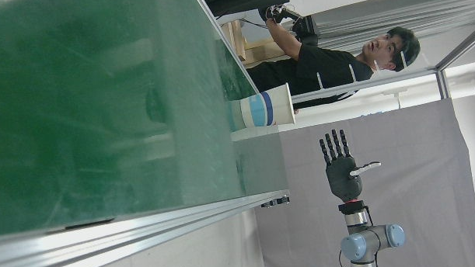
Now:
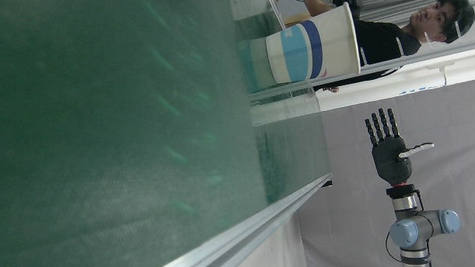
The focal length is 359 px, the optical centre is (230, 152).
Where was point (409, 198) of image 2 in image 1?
[359, 214]
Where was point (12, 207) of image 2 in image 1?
out of view
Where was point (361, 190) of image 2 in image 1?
[318, 207]
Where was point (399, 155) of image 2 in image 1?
[350, 173]
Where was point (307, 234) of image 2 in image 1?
[267, 251]
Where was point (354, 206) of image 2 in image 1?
[311, 222]
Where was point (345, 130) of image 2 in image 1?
[302, 149]
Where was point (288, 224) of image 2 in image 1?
[248, 240]
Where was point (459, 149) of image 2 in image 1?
[406, 168]
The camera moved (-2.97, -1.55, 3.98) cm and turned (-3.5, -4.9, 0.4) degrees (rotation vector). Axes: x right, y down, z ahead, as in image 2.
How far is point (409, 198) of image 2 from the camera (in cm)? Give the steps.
Same point in image 1: (359, 214)
Lens distortion: small
Corrected for the turn = (359, 214) rotated by (3.5, 4.9, -0.4) degrees = (394, 192)
Disparity in x = 394 - 409 = -15 px
Pixels from centre = 394 - 230 = 164 px
Depth = (focal length * move right - pixels from centre * move ahead) / disparity = (359 * (-2.97) - 164 * 3.98) / (-15) = (-1066.23 - 652.72) / (-15) = -1718.95 / (-15) = 114.6 cm
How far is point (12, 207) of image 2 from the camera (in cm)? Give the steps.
Same point in image 1: out of view, so can't triangulate
Depth ≈ 6.8 cm
